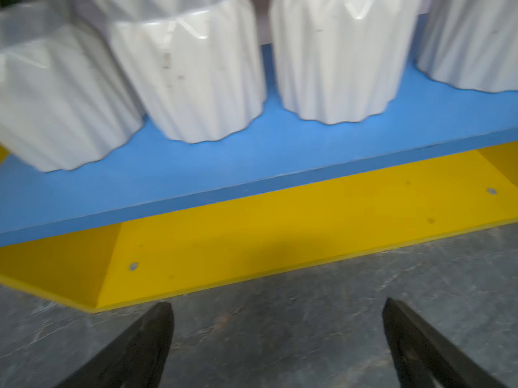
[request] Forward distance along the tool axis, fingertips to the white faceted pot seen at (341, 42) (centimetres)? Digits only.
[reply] 7.7
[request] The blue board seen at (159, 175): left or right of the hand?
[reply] left
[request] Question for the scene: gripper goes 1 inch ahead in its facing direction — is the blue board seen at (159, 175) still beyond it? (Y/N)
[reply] Y.
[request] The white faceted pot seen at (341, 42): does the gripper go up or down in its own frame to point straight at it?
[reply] up
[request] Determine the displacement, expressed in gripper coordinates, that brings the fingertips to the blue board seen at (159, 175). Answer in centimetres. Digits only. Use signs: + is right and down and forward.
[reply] (-7.4, -3.3, 6.8)
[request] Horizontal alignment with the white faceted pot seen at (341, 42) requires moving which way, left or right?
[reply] right
